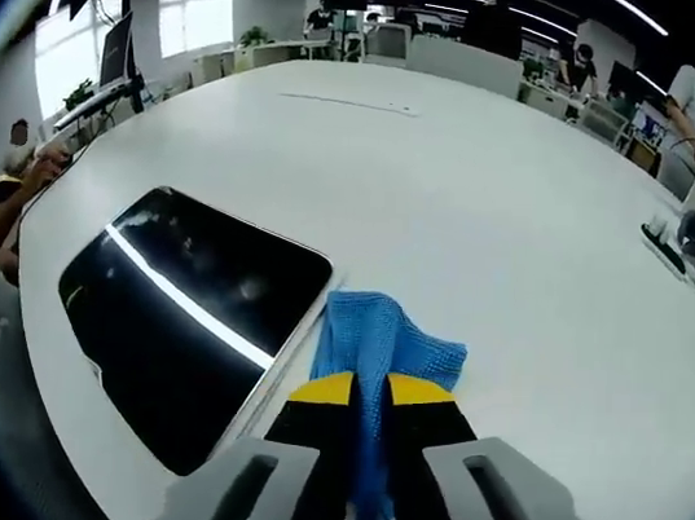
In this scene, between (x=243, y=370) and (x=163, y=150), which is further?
(x=163, y=150)

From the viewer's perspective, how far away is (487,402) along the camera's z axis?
0.375 ft

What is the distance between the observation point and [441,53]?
0.773 m

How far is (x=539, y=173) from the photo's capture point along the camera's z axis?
295 mm

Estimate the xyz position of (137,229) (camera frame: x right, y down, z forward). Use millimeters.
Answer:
(-188, -25, 190)

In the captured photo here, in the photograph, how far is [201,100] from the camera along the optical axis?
518 millimetres

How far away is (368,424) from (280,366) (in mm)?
54

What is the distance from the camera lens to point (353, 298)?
5.17 inches

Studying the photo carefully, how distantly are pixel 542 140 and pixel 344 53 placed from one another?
4189mm

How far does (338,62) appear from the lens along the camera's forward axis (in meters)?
0.905

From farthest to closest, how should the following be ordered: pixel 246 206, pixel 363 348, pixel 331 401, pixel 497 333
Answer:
pixel 246 206
pixel 497 333
pixel 363 348
pixel 331 401

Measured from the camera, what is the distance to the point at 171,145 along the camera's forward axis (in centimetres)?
32.4

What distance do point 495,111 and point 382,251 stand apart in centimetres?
57.8

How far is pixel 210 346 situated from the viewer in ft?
0.418

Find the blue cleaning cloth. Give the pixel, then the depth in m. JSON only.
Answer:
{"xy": [379, 357], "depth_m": 0.105}

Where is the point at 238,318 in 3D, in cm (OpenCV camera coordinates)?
(-6.0, 3.3, 14.0)

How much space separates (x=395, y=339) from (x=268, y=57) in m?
4.356

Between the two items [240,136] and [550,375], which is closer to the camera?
[550,375]
